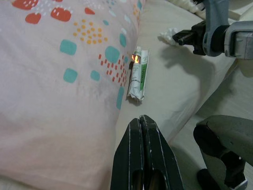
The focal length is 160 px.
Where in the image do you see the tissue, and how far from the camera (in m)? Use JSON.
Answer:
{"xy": [169, 34], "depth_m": 0.429}

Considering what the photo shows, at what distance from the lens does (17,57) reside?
21.2 cm

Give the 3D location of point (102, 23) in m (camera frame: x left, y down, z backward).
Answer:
(0.046, -0.133, -0.296)

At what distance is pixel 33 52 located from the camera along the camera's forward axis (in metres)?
0.221

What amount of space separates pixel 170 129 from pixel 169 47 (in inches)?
8.31

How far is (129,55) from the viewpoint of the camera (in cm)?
31.7

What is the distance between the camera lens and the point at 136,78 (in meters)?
0.330

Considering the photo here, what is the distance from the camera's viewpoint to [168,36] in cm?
42.0

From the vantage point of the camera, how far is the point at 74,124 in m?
0.205

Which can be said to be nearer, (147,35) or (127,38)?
(127,38)

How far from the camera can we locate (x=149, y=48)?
16.21 inches

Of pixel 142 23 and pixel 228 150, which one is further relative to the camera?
pixel 142 23

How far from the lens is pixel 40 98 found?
0.653 ft

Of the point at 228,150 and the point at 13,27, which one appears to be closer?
the point at 13,27

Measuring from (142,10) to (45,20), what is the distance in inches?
10.63

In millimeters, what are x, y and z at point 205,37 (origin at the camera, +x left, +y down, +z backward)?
(-147, -111, -307)

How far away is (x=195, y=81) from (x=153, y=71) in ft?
0.325

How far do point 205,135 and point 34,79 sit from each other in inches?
16.08
